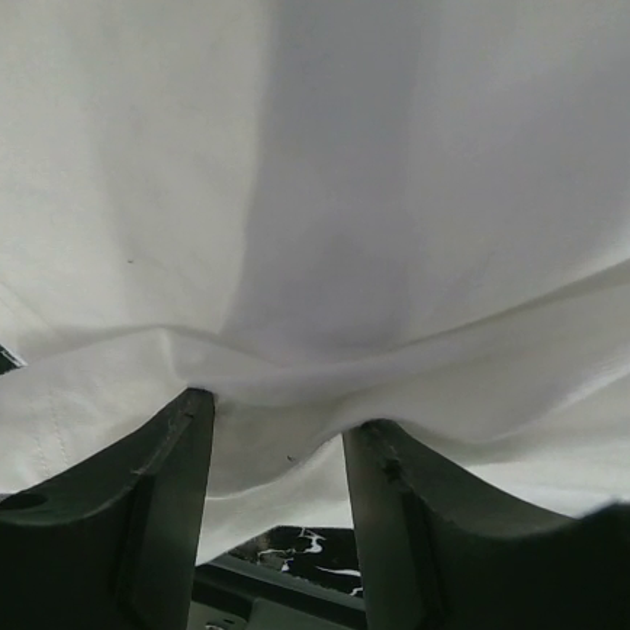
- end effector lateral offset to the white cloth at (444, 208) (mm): right 31
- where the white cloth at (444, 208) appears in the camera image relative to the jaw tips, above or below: above
